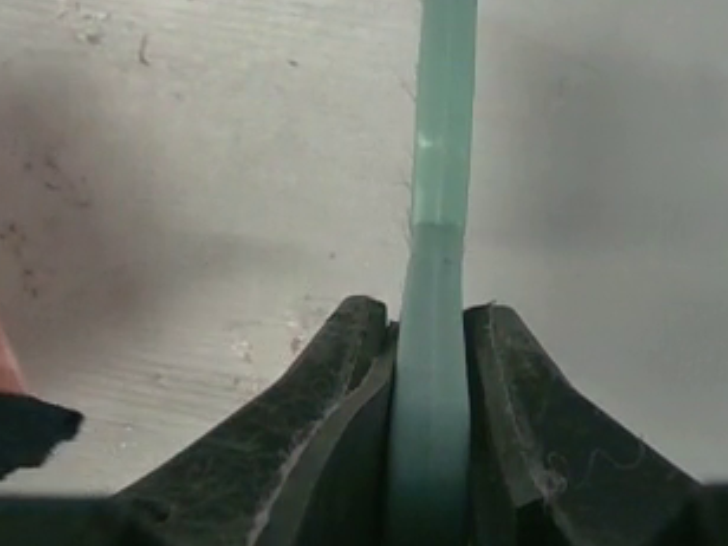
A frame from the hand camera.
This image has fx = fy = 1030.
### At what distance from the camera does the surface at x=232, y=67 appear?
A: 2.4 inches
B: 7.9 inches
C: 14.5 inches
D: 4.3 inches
C

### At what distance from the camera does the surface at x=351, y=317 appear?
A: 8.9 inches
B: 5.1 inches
B

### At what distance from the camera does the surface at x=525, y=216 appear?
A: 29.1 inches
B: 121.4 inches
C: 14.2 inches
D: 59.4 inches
C

